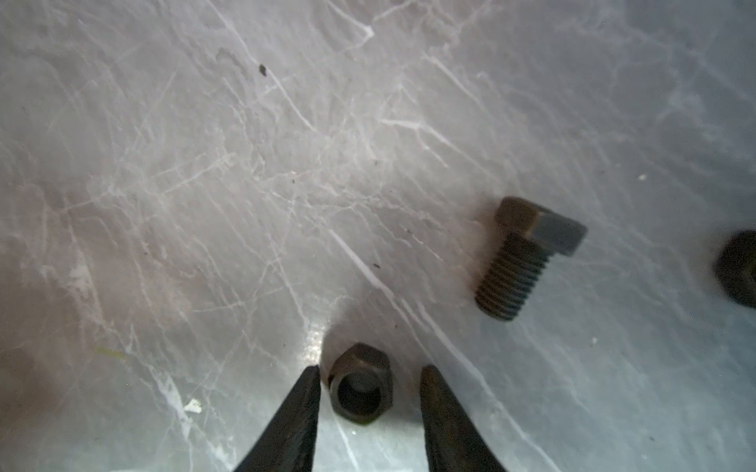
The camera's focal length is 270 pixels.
**Question:** Answer true or false: in the wrist camera view, the gripper is to the left of the black screw at pixel (x=541, y=233).
**Answer:** true

**Question:** Which direction, as seen by the camera, would carry the black nut at pixel (x=360, y=387) toward the black screw at pixel (x=541, y=233) rather than away from it: left or right?
**Answer:** right

